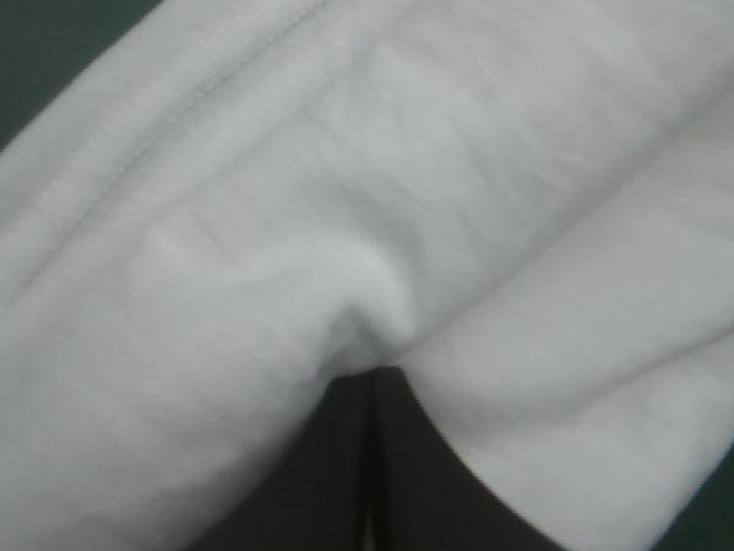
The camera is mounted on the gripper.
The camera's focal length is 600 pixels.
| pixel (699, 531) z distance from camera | 152 mm |
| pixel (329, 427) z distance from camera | 92 mm |
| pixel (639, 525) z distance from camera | 131 mm |
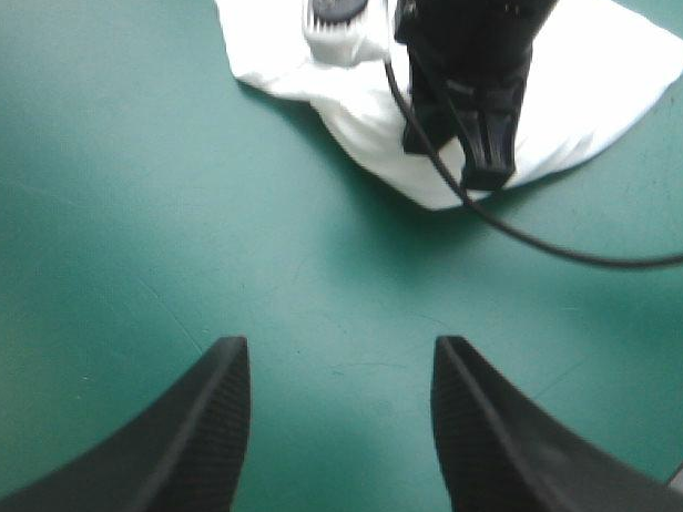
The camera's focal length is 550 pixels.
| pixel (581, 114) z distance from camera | 424 mm |
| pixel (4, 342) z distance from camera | 401 mm |
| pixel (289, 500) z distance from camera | 368 mm |
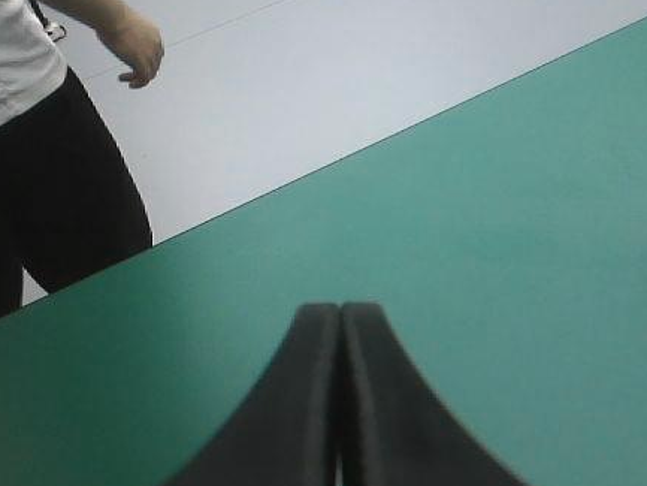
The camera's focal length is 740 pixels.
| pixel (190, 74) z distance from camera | 2241 mm |
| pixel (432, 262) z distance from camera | 697 mm |
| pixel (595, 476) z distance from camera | 551 mm |
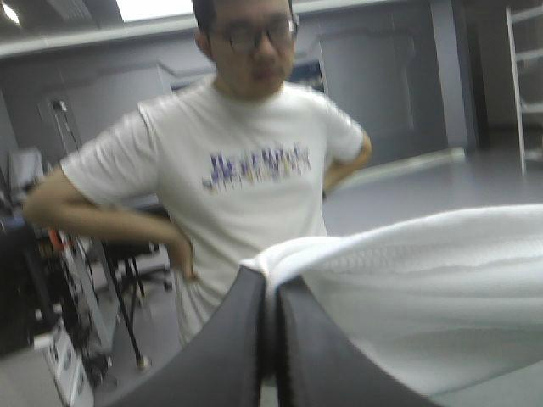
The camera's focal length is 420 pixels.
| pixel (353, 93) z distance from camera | 5140 mm |
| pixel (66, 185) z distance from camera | 714 mm |
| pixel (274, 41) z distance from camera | 657 mm |
